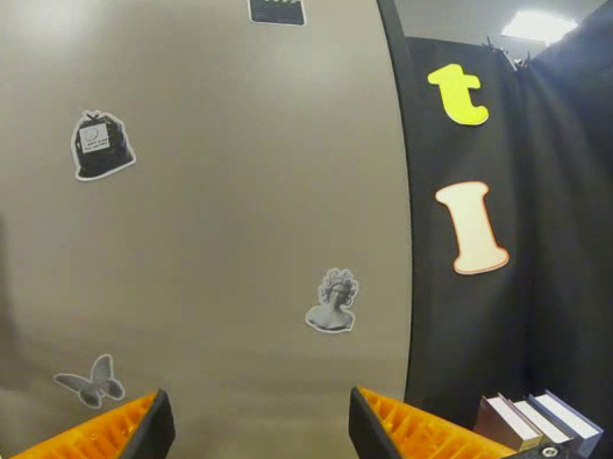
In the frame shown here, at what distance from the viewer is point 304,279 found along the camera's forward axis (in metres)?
0.250

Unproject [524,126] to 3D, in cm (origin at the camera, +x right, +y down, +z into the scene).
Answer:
(79.3, -41.2, 112.4)

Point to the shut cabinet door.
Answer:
(186, 243)

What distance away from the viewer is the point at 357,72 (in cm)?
27.6

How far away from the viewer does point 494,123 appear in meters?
1.157

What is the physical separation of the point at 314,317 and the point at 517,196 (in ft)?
3.522

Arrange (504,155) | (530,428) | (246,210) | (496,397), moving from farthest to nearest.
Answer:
(504,155)
(496,397)
(530,428)
(246,210)

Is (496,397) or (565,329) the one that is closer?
(496,397)

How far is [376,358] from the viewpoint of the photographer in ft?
0.879

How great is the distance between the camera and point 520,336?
936 millimetres

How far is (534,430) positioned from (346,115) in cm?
48.6

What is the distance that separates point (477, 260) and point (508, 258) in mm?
112

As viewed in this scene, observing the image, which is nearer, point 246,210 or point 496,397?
point 246,210

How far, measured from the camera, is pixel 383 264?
274 mm

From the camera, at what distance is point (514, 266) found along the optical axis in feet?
3.258

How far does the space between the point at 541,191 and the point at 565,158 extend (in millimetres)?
150

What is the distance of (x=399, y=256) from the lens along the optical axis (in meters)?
0.280

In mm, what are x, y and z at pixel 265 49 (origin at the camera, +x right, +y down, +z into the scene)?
(-27, -154, 249)
